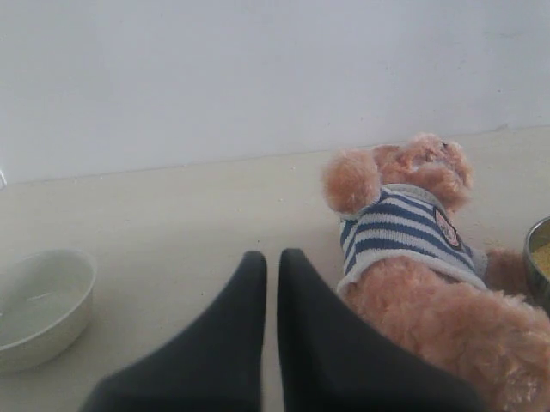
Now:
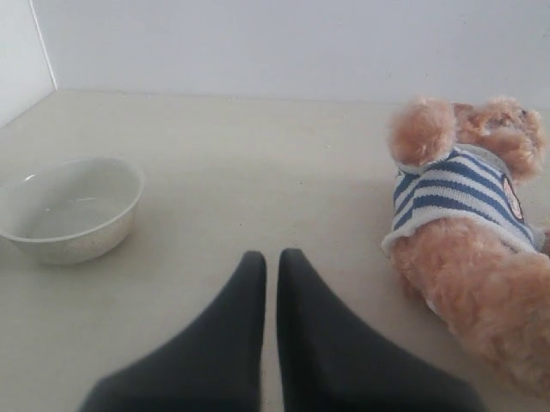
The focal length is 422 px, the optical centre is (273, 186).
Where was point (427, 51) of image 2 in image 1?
[358, 98]
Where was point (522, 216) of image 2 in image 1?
[458, 243]
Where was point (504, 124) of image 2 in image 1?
[428, 159]
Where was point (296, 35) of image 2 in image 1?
[235, 100]
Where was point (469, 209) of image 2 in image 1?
[405, 246]
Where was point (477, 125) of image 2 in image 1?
[404, 164]
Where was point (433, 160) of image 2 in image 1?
[365, 205]
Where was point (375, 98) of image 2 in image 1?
[320, 146]
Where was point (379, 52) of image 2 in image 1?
[314, 105]
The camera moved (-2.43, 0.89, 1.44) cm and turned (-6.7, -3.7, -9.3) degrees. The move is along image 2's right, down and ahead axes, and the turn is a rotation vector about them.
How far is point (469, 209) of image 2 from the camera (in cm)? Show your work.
In image 1: (405, 246)
Lens distortion: small
With the camera's turn undone = (405, 246) rotated by (6.7, 3.7, 9.3) degrees = (426, 220)
Shift in x = 426 - 469 = -43 px
Pixels from centre = 426 - 273 = 153 px
Depth = (focal length * move right - pixels from centre * move ahead) / shift = (422 * (-2.43) - 153 * 1.44) / (-43) = (-1025.46 - 220.32) / (-43) = -1245.78 / (-43) = 29.0 cm
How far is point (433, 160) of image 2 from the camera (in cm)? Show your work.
In image 1: (365, 205)
Lens distortion: small
With the camera's turn undone = (365, 205) rotated by (6.7, 3.7, 9.3) degrees = (394, 173)
Shift in x = 394 - 433 = -39 px
Pixels from centre = 394 - 273 = 121 px
Depth = (focal length * move right - pixels from centre * move ahead) / shift = (422 * (-2.43) - 121 * 1.44) / (-39) = (-1025.46 - 174.24) / (-39) = -1199.7 / (-39) = 30.8 cm
